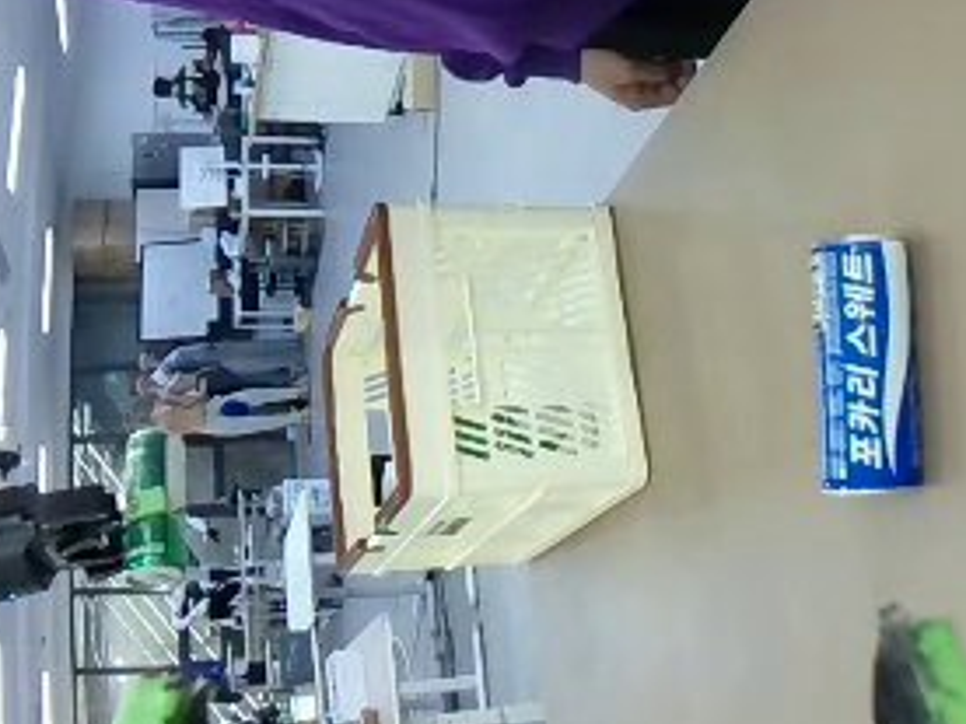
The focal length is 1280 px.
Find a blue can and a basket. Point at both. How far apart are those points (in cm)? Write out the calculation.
Blue can: at (859, 274), depth ≈ 58.7 cm
Basket: at (484, 431), depth ≈ 81.5 cm
Offset in the image plane ≈ 20.6 cm
Depth offset = 81.5 − 58.7 = 22.8 cm
Distance = √(offset in the image plane² + depth offset²) = √(20.6² + 22.8²) = 30.7 cm
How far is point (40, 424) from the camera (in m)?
4.784
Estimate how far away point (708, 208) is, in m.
0.808
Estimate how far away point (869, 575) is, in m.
0.627
